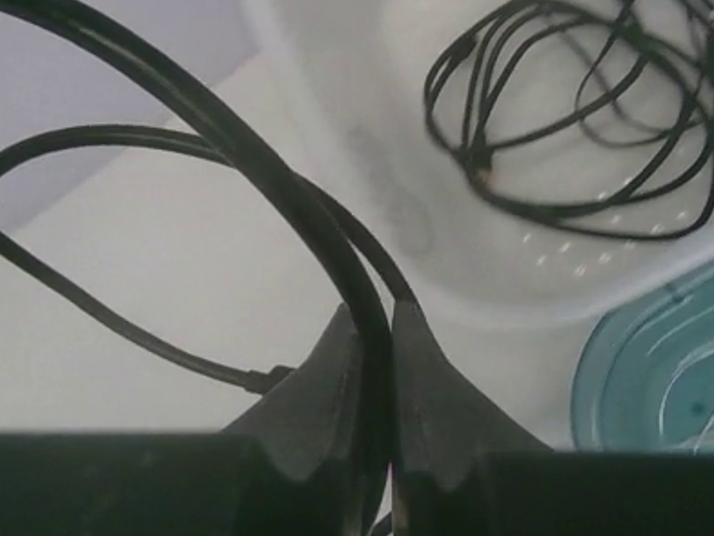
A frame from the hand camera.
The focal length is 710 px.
<question>depth check: the spot at pixel (75,170) vs the spot at pixel (188,35), which is farther
Options: the spot at pixel (188,35) | the spot at pixel (75,170)</question>
<answer>the spot at pixel (75,170)</answer>
<question>Could you check if the spot at pixel (600,195) is closer to the camera than 20 cm?
Options: Yes | No</question>
<answer>No</answer>
<question>5.4 cm — is the spot at pixel (361,380) closer than that to the camera?
Options: No | Yes</question>
<answer>No</answer>
